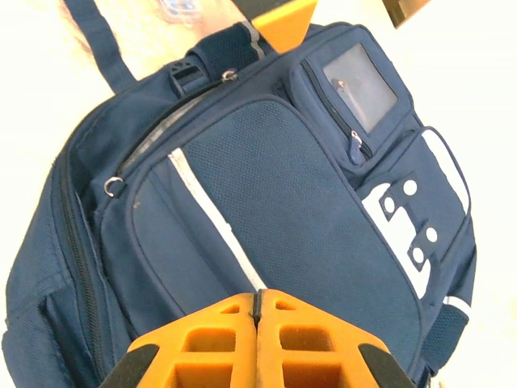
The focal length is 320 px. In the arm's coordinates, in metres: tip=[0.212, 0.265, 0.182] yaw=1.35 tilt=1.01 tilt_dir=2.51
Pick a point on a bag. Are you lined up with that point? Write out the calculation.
Bag: at (248, 169)
Where the gripper would land, going straight down: (157, 318)
Gap right in the picture ≈ 0.044 m
Gap up in the picture ≈ 0.096 m
Picture right, in the arm's axes = (cos(yaw), sin(yaw)) = (cos(1.35), sin(1.35)) = (0.219, 0.976)
Picture up, in the arm's axes = (-sin(yaw), cos(yaw)) = (-0.976, 0.219)
Move = gap right × picture right + gap up × picture up = 0.044 × (0.219, 0.976) + 0.096 × (-0.976, 0.219) = (-0.084, 0.064) m
Target = tip + move = (0.212, 0.265) + (-0.084, 0.064) = (0.128, 0.329) m
Length of the move = √((-0.084)² + 0.064²) = 0.106 m
Lined up (within 0.02 m)? 0.106 ≥ 0.02, so no
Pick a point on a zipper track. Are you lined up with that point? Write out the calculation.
Zipper track: at (365, 149)
Where the gripper would land, going straight down: (157, 318)
Gap right in the picture ≈ 0.168 m
Gap up in the picture ≈ 0.151 m
Picture right, in the arm's axes = (cos(yaw), sin(yaw)) = (cos(1.35), sin(1.35)) = (0.219, 0.976)
Picture up, in the arm's axes = (-sin(yaw), cos(yaw)) = (-0.976, 0.219)
Move = gap right × picture right + gap up × picture up = 0.168 × (0.219, 0.976) + 0.151 × (-0.976, 0.219) = (-0.111, 0.197) m
Target = tip + move = (0.212, 0.265) + (-0.111, 0.197) = (0.101, 0.462) m
Length of the move = √((-0.111)² + 0.197²) = 0.226 m
Lined up (within 0.02 m)? 0.226 ≥ 0.02, so no
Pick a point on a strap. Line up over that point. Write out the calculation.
Strap: at (98, 32)
Where the gripper would land, going straight down: (157, 318)
Gap right in the picture ≈ -0.069 m
Gap up in the picture ≈ 0.235 m
Picture right, in the arm's axes = (cos(yaw), sin(yaw)) = (cos(1.35), sin(1.35)) = (0.219, 0.976)
Picture up, in the arm's axes = (-sin(yaw), cos(yaw)) = (-0.976, 0.219)
Move = gap right × picture right + gap up × picture up = -0.069 × (0.219, 0.976) + 0.235 × (-0.976, 0.219) = (-0.244, -0.016) m
Target = tip + move = (0.212, 0.265) + (-0.244, -0.016) = (-0.032, 0.249) m
Length of the move = √((-0.244)² + (-0.016)²) = 0.245 m
Lined up before the move (within 0.02 m)? 0.245 ≥ 0.02, so no
